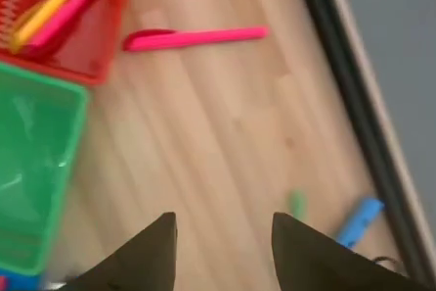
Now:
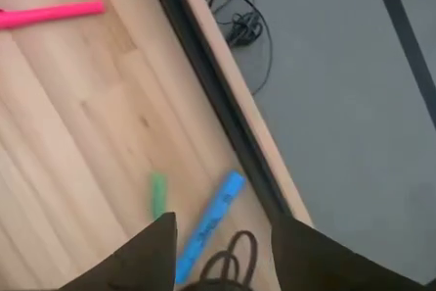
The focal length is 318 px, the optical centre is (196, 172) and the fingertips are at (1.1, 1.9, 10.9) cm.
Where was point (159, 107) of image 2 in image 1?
[305, 131]
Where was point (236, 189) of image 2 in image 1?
[372, 215]
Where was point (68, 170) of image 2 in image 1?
[215, 183]
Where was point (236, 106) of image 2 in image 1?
[382, 138]
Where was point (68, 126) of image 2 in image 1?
[220, 142]
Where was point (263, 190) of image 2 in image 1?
[400, 220]
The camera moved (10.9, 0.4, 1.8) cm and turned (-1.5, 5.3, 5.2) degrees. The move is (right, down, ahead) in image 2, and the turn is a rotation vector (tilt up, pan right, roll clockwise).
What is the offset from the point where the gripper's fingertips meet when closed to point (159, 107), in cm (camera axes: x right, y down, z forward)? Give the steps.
Match in image 1: (305, 131)
Lens distortion: small
With the camera's turn undone = (305, 131) rotated by (1.5, -5.3, -5.2) degrees = (269, 116)
Shift in x = 269 - 159 = 110 px
Pixels from centre = 269 - 196 = 73 px
Depth = (focal length * move right - pixels from centre * move ahead) / shift = (318 * 10.9 - 73 * 1.8) / 110 = (3466.2 - 131.4) / 110 = 3334.8 / 110 = 30.3 cm
Right of the camera = (x - centre x) * depth / focal length = (159 - 196) * 30.3 / 318 = -3.5 cm
Down from the camera = (y - centre y) * depth / focal length = (107 - 172) * 30.3 / 318 = -6.2 cm
Offset = (right, down, depth) - fingertips = (-3.5, -6.2, 30.3) - (1.1, 1.9, 10.9) = (-4.6, -8.1, 19.4) cm
Between the fingers? no
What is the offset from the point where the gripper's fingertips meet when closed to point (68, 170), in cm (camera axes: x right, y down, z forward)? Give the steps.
Match in image 1: (215, 183)
Lens distortion: small
With the camera's turn undone = (215, 183) rotated by (1.5, -5.3, -5.2) degrees = (186, 174)
Shift in x = 186 - 68 = 118 px
Pixels from centre = 186 - 196 = -10 px
Depth = (focal length * move right - pixels from centre * move ahead) / shift = (318 * 10.9 - (-10) * 1.8) / 118 = (3466.2 - (-18)) / 118 = 3484.2 / 118 = 29.5 cm
Right of the camera = (x - centre x) * depth / focal length = (68 - 196) * 29.5 / 318 = -11.9 cm
Down from the camera = (y - centre y) * depth / focal length = (170 - 172) * 29.5 / 318 = -0.2 cm
Offset = (right, down, depth) - fingertips = (-11.9, -0.2, 29.5) - (1.1, 1.9, 10.9) = (-13.0, -2.1, 18.6) cm
Between the fingers? no
